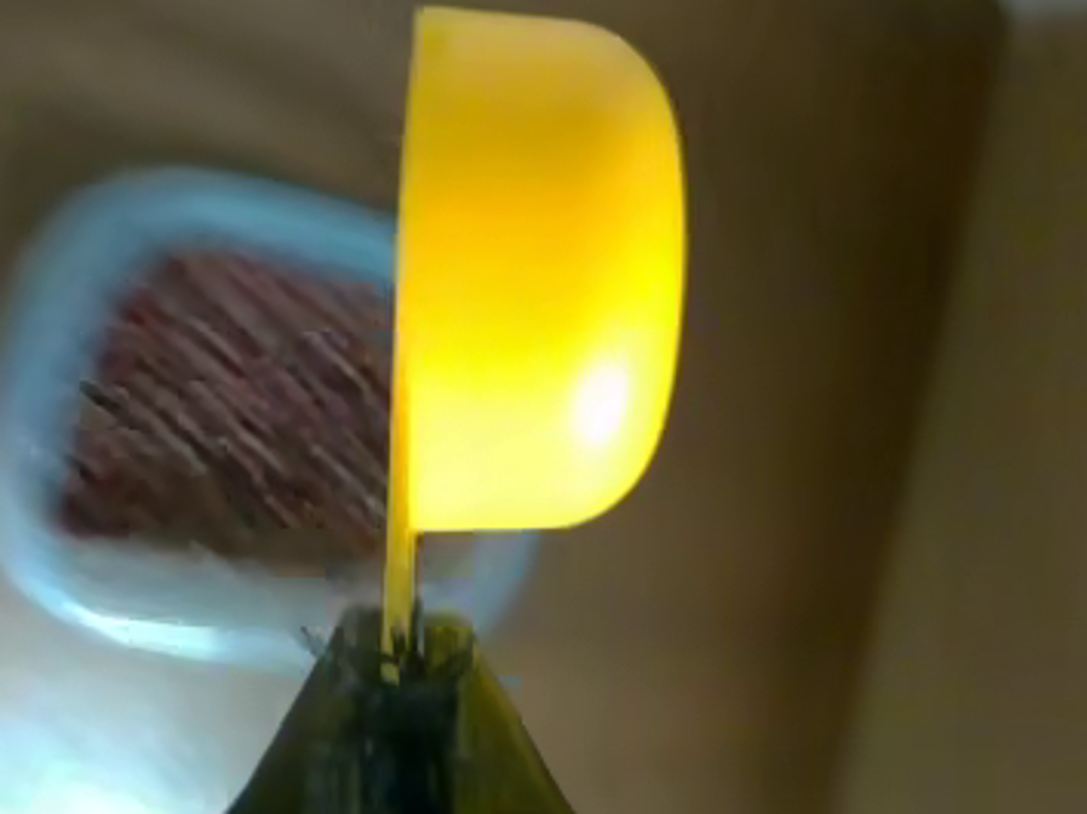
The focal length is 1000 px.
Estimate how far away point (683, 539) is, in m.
0.48
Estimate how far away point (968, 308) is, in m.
0.59
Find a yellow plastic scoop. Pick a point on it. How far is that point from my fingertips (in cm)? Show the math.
Where the fingertips would meet: at (412, 659), depth ≈ 9.5 cm
Yellow plastic scoop: at (541, 161), depth ≈ 10.3 cm
Forward = object depth − fingertip depth = 10.3 − 9.5 = 0.8 cm
Right of the fingertips ≈ 1.3 cm
Down from the fingertips ≈ -4.8 cm
Total distance = √(forward² + right² + down²) = √(0.8² + 1.3² + (-4.8)²) = 5.0 cm
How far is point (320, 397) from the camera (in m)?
0.31
